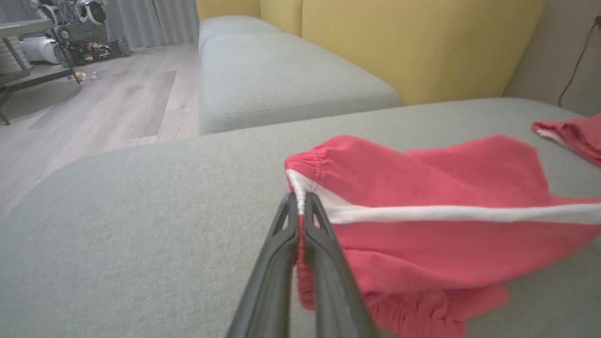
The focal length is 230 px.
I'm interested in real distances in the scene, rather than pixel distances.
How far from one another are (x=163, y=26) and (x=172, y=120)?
2451 millimetres

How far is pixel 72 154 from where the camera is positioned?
0.986 m

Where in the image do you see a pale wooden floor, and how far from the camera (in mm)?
(91, 111), 1337 mm

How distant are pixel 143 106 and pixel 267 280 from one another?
1.700m

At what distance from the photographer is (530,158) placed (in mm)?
197

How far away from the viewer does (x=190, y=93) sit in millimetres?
1578

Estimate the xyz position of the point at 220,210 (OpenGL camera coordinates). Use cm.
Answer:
(-8.2, -4.2, -23.5)

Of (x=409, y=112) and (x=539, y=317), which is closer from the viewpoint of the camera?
(x=539, y=317)

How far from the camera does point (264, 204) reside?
0.240 meters

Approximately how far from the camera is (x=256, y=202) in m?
0.243

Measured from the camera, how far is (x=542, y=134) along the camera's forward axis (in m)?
0.365

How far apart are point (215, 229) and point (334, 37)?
3.611 ft

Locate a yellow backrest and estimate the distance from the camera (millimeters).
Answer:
(423, 41), 629 millimeters

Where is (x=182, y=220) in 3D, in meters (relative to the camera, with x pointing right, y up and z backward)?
(-0.117, -0.051, -0.226)

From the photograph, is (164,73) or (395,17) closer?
(395,17)

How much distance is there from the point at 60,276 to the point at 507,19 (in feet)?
3.035

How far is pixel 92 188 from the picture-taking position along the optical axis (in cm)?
27.6

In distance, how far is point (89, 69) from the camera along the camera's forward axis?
2.092 metres

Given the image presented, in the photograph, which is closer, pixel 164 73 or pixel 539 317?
pixel 539 317
